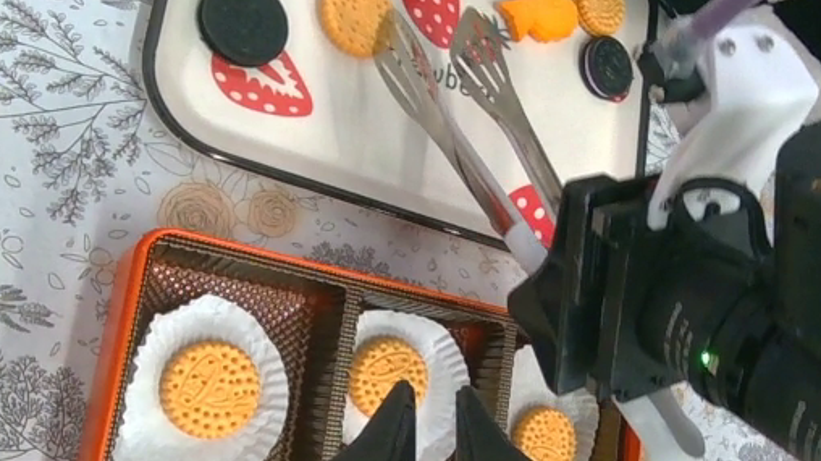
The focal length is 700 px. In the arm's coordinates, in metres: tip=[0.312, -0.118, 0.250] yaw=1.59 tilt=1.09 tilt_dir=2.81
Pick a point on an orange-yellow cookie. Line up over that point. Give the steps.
Orange-yellow cookie: pixel (209, 380)
Going straight down, the gripper lands at: (185, 385)
Gap right in the image ≈ 0.011 m
Gap up in the image ≈ 0.002 m
Image right, in the arm's axes = (cos(yaw), sin(yaw)) = (cos(1.59), sin(1.59)) = (-0.019, 1.000)
Image up, in the arm's axes = (-sin(yaw), cos(yaw)) = (-1.000, -0.019)
Move = gap right × image right + gap up × image up = 0.011 × (-0.019, 1.000) + 0.002 × (-1.000, -0.019) = (-0.002, 0.011) m
New position = tip + move = (0.312, -0.118) + (-0.002, 0.011) = (0.310, -0.107) m
Distance to move = √((-0.002)² + 0.011²) = 0.011 m
Lined up already (within 0.02 m)? 0.011 < 0.02, so yes
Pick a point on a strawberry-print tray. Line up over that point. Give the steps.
Strawberry-print tray: pixel (299, 120)
Going straight down, the gripper lands at: (185, 385)
Gap right in the image ≈ 0.058 m
Gap up in the image ≈ 0.149 m
Image right, in the arm's axes = (cos(yaw), sin(yaw)) = (cos(1.59), sin(1.59)) = (-0.019, 1.000)
Image up, in the arm's axes = (-sin(yaw), cos(yaw)) = (-1.000, -0.019)
Move = gap right × image right + gap up × image up = 0.058 × (-0.019, 1.000) + 0.149 × (-1.000, -0.019) = (-0.150, 0.055) m
New position = tip + move = (0.312, -0.118) + (-0.150, 0.055) = (0.162, -0.063) m
Distance to move = √((-0.150)² + 0.055²) = 0.160 m
Lined up already (within 0.02 m)? 0.160 ≥ 0.02, so no
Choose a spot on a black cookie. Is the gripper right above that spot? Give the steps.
Black cookie: pixel (241, 16)
Going straight down, the gripper lands at: (185, 385)
Gap right in the image ≈ 0.019 m
Gap up in the image ≈ 0.195 m
Image right, in the arm's axes = (cos(yaw), sin(yaw)) = (cos(1.59), sin(1.59)) = (-0.019, 1.000)
Image up, in the arm's axes = (-sin(yaw), cos(yaw)) = (-1.000, -0.019)
Move = gap right × image right + gap up × image up = 0.019 × (-0.019, 1.000) + 0.195 × (-1.000, -0.019) = (-0.195, 0.015) m
New position = tip + move = (0.312, -0.118) + (-0.195, 0.015) = (0.117, -0.103) m
Distance to move = √((-0.195)² + 0.015²) = 0.196 m
Lined up (within 0.02 m)? 0.196 ≥ 0.02, so no
